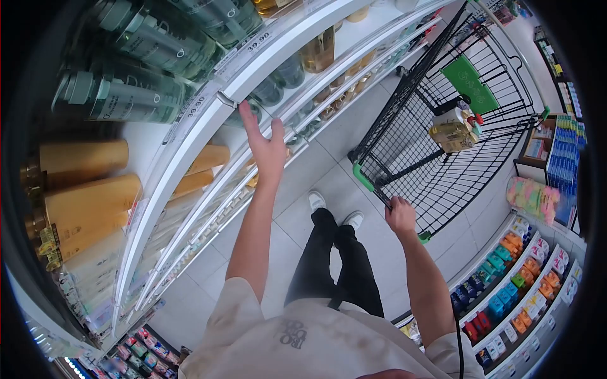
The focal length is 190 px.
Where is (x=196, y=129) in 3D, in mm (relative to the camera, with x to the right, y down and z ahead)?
(-134, -88, 228)

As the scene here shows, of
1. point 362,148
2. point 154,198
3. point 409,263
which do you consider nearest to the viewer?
point 154,198

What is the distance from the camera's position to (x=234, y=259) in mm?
341

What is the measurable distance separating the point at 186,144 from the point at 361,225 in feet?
4.052

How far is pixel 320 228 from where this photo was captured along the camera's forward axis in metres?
1.132

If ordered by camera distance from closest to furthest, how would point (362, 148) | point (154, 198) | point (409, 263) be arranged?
1. point (154, 198)
2. point (409, 263)
3. point (362, 148)

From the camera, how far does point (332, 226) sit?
1194mm

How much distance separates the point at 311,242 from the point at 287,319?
0.740m

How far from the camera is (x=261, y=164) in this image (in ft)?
1.130

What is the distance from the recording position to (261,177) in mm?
355

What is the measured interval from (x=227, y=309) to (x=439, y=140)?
1.003 m

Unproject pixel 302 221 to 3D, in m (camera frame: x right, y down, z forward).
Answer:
(0.050, 0.195, 1.385)

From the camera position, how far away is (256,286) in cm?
33.9

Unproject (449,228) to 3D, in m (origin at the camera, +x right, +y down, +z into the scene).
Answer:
(1.304, 0.289, 1.245)

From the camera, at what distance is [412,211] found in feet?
1.616

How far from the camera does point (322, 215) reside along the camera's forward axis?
126.0cm

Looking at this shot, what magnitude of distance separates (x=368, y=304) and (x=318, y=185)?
35.14 inches

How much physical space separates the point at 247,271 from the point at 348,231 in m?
0.979

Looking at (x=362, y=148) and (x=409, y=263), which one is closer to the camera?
(x=409, y=263)

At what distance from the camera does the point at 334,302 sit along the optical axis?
510 millimetres

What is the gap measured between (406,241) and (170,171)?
53.7 cm

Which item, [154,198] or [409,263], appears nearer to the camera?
[154,198]
